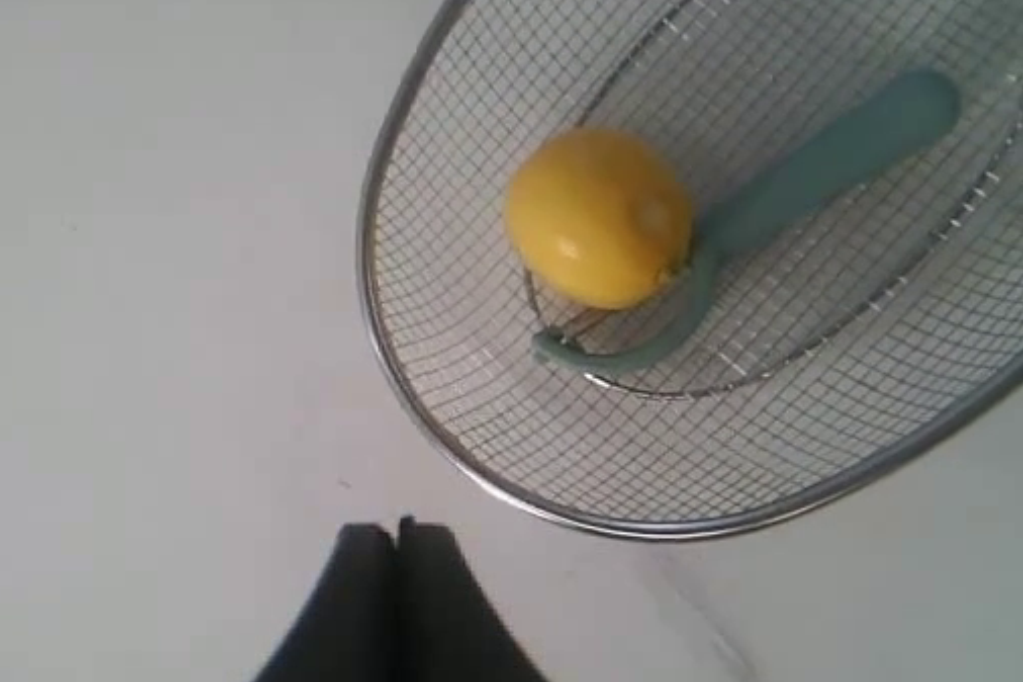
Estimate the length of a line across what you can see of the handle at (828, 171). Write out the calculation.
True size ≈ 2.0 cm
Opposite edges: (809, 142), (842, 192)
Size in the image = √((842 - 809)² + (192 - 142)²) = 60 px
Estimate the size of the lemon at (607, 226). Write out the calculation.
True size ≈ 5.9 cm
Opposite edges: (536, 154), (664, 283)
Size in the image = √((664 - 536)² + (283 - 154)²) = 182 px
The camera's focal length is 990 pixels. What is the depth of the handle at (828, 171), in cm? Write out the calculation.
Depth = focal length · true size / size in the image = 990 · 2.0 / 60 = 33.0 cm
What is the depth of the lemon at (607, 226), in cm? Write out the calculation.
Depth = focal length · true size / size in the image = 990 · 5.9 / 182 = 32.1 cm
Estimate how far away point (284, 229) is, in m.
0.416
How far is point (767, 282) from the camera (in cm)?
35.4
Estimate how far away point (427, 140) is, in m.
0.354
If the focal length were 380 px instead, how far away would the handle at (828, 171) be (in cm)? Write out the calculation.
Depth = focal length · true size / size in the image = 380 · 2.0 / 60 = 12.7 cm
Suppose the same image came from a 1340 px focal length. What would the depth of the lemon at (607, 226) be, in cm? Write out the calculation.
Depth = focal length · true size / size in the image = 1340 · 5.9 / 182 = 43.4 cm
